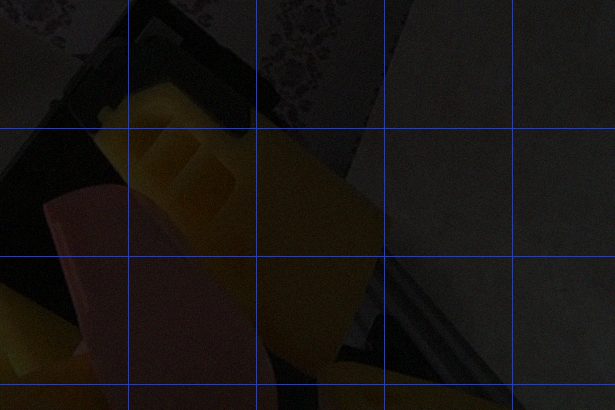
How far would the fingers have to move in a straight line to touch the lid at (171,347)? About 2.3 centimetres.
